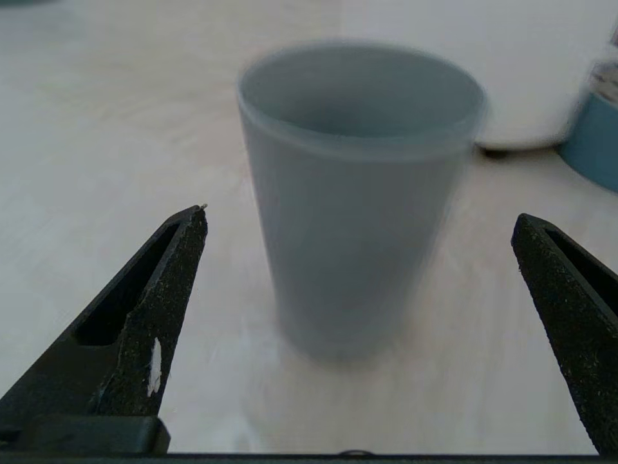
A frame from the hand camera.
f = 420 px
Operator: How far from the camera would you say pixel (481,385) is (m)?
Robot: 0.176 m
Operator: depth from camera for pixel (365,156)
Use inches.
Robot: 4.4 in
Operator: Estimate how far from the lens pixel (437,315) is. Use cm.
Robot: 20.4 cm
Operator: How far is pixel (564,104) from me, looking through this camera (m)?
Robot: 0.288 m
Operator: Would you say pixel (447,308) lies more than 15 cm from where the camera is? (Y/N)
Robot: Y
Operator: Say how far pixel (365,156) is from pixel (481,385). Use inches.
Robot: 4.8 in
